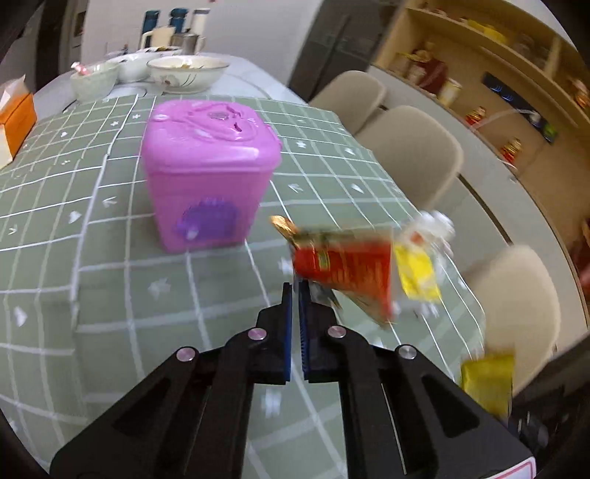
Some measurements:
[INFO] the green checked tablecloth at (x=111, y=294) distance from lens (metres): 0.116
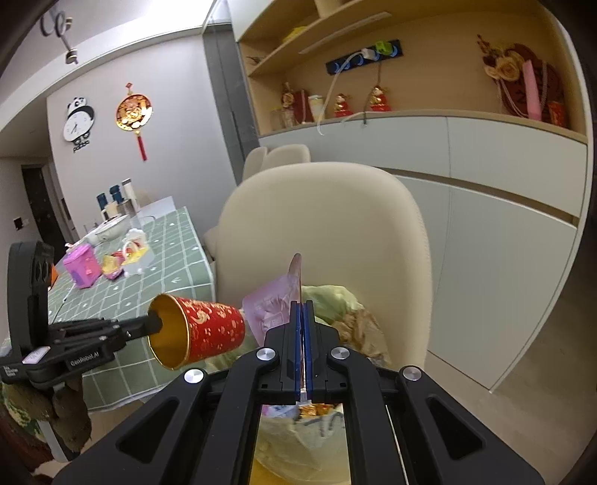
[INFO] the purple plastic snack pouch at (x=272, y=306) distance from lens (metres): 0.153
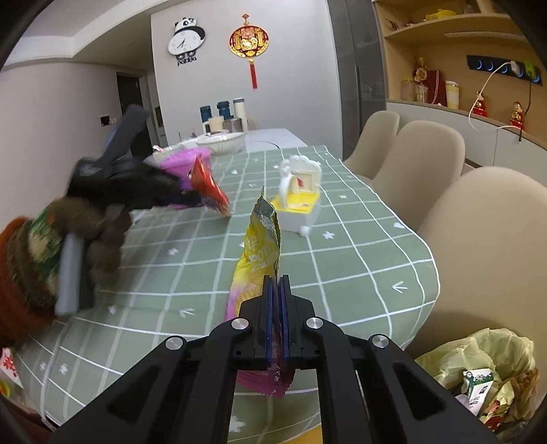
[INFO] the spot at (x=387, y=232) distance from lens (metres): 0.237
